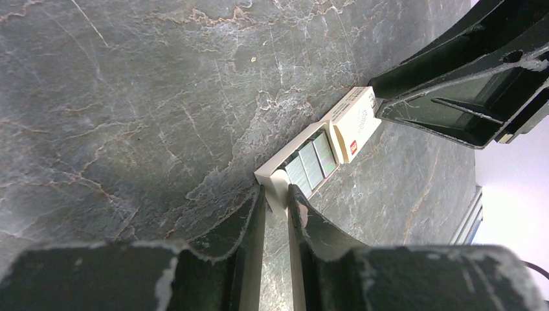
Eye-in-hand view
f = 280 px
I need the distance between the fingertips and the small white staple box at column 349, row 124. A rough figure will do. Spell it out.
Seven centimetres.
